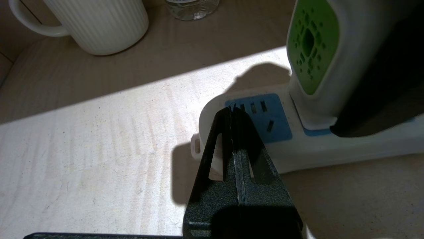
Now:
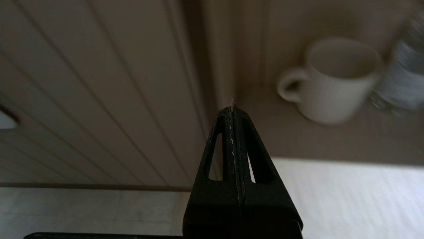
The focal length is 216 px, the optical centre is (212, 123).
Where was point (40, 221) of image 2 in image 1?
out of view
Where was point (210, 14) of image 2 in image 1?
out of view
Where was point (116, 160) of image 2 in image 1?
out of view
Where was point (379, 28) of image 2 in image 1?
out of view
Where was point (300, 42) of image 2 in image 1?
out of view
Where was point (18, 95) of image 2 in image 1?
out of view
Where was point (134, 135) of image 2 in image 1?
out of view
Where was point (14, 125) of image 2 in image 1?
out of view
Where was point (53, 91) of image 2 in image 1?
out of view
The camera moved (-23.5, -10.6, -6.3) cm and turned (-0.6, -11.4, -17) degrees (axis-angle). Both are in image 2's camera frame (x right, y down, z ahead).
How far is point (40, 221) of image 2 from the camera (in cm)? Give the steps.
In image 1: out of view, so can't triangulate
Depth ~ 109.3 cm
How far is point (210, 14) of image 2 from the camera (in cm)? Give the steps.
In image 1: out of view, so can't triangulate
Depth ~ 31.8 cm
